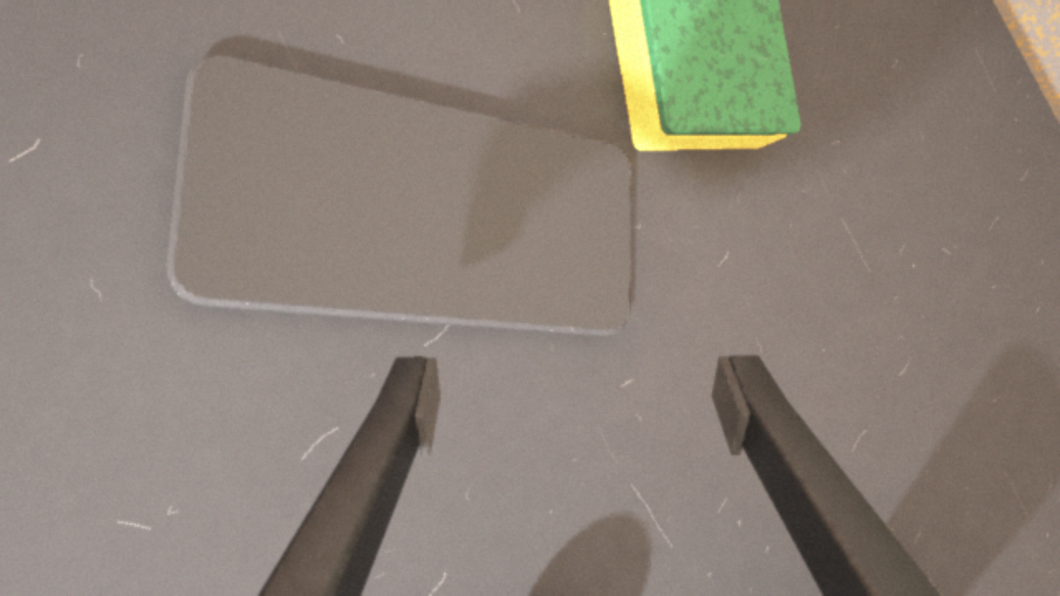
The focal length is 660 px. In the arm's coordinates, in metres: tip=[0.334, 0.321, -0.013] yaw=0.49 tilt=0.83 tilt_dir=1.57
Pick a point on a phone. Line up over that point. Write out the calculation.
Phone: pixel (393, 207)
Where the gripper would land if it went straight down: (482, 377)
Gap right in the picture ≈ -0.035 m
Gap up in the picture ≈ 0.055 m
Picture right, in the arm's axes = (cos(yaw), sin(yaw)) = (cos(0.49), sin(0.49)) = (0.882, 0.471)
Picture up, in the arm's axes = (-sin(yaw), cos(yaw)) = (-0.471, 0.882)
Move = gap right × picture right + gap up × picture up = -0.035 × (0.882, 0.471) + 0.055 × (-0.471, 0.882) = (-0.057, 0.032) m
Goal = tip + move = (0.334, 0.321) + (-0.057, 0.032) = (0.277, 0.353) m
Length of the move = √((-0.057)² + 0.032²) = 0.065 m
Lined up before the move (within 0.02 m)? 0.065 ≥ 0.02, so no
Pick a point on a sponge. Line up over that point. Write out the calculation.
Sponge: pixel (704, 73)
Where the gripper would land if it went straight down: (482, 377)
Gap right in the picture ≈ 0.085 m
Gap up in the picture ≈ 0.120 m
Picture right, in the arm's axes = (cos(yaw), sin(yaw)) = (cos(0.49), sin(0.49)) = (0.882, 0.471)
Picture up, in the arm's axes = (-sin(yaw), cos(yaw)) = (-0.471, 0.882)
Move = gap right × picture right + gap up × picture up = 0.085 × (0.882, 0.471) + 0.120 × (-0.471, 0.882) = (0.018, 0.146) m
Goal = tip + move = (0.334, 0.321) + (0.018, 0.146) = (0.352, 0.467) m
Length of the move = √(0.018² + 0.146²) = 0.147 m
Lined up before the move (within 0.02 m)? 0.147 ≥ 0.02, so no
